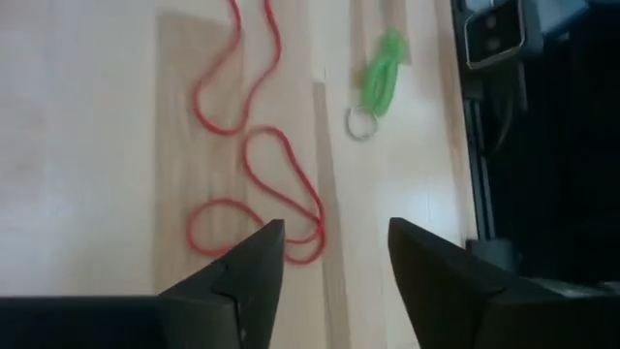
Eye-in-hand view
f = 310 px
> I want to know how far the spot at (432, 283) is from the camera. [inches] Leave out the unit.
3.0
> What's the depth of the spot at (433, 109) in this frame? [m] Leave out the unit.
0.247
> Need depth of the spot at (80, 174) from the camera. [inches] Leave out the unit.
5.4
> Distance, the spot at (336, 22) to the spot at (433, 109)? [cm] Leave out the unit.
10.0
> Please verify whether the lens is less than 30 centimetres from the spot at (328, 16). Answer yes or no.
yes
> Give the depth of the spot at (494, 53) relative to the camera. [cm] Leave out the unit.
23.9
